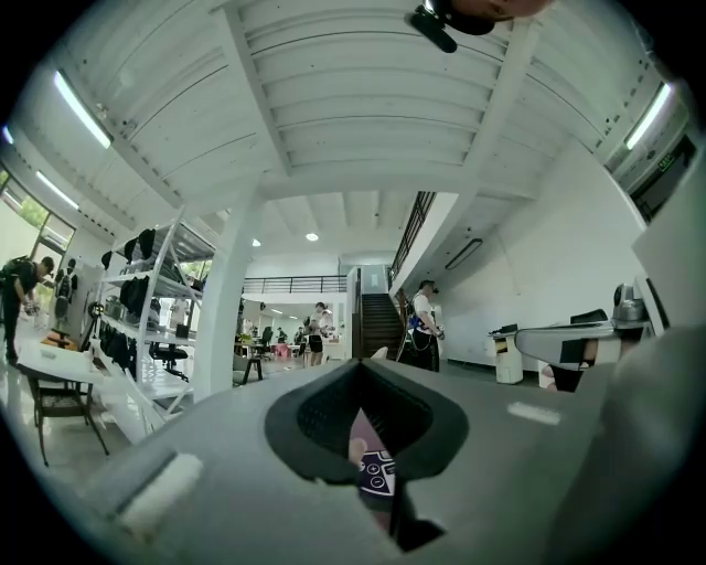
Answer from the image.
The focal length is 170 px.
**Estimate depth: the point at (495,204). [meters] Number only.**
1.96

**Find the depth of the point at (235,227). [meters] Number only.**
1.29

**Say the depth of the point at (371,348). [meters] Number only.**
4.23

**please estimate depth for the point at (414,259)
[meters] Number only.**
3.62

